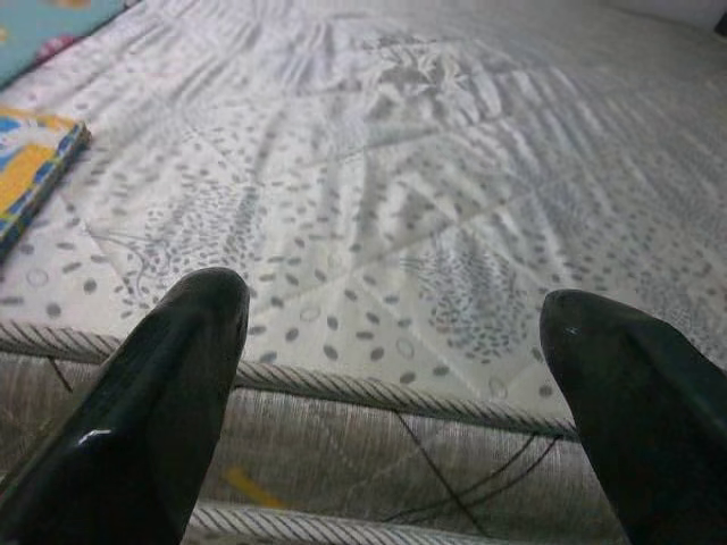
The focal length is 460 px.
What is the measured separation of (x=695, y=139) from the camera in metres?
0.57

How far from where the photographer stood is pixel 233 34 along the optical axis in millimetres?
479

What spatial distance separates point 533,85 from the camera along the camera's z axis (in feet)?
1.88

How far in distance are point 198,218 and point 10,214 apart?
0.09 m

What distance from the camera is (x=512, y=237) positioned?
314 mm

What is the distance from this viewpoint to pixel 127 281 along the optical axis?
0.22m

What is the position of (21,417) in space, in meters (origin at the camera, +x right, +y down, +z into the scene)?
(-0.140, 0.058, 0.183)

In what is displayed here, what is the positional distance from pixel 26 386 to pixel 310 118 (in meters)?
0.28

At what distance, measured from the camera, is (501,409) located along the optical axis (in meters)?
0.21

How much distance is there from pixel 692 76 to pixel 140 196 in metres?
1.00

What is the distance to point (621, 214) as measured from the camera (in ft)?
1.22

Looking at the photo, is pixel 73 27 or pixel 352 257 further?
pixel 73 27

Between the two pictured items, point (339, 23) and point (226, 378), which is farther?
point (339, 23)

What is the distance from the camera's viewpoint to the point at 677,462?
0.06 metres

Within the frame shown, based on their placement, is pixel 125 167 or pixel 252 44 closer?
pixel 125 167

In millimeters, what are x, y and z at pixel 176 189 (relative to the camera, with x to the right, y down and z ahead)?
(-116, -51, 275)

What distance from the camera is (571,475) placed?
0.688 ft

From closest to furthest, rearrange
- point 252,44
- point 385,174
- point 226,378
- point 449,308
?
point 226,378
point 449,308
point 385,174
point 252,44

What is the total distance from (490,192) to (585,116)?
0.27 metres

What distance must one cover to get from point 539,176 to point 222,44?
33.0 cm

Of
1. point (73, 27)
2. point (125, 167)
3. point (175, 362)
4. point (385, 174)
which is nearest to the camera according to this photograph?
point (175, 362)

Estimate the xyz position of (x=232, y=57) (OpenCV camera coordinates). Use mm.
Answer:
(-130, -206, 435)

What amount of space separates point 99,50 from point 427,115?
290mm
